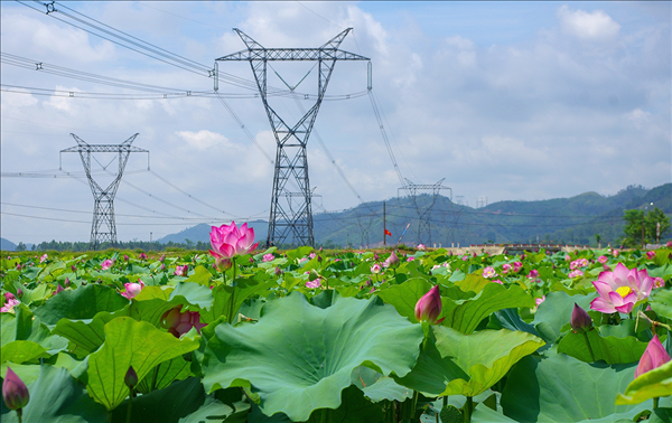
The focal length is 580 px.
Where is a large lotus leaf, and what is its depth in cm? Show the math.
Location: (129, 354)
Opposite edges: (87, 386), (167, 332)
Apparent size = √((167 - 87)² + (386 - 332)²) = 97 px
True size ≈ 32.0 cm
Depth = focal length × true size / apparent size = 580 × 32.0 / 97 = 191.3 cm
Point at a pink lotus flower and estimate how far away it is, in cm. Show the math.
Location: (621, 289)
Opposite edges: (590, 303), (650, 276)
Apparent size = √((650 - 590)² + (303 - 276)²) = 66 px
True size ≈ 22.9 cm
Depth = focal length × true size / apparent size = 580 × 22.9 / 66 = 201.2 cm
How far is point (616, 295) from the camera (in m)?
2.022
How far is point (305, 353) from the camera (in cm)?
196.2
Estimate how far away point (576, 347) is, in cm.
198.0
